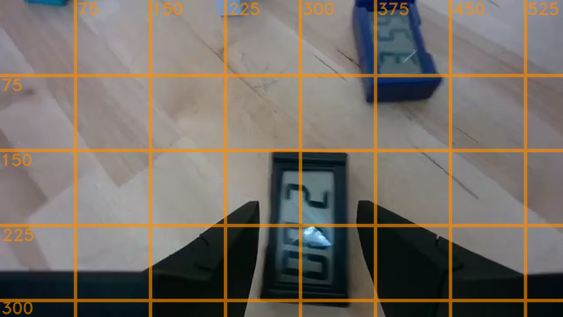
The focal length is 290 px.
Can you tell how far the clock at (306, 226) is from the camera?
around 114 millimeters
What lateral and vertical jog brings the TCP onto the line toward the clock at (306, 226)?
1 millimeter left, 8 millimeters down
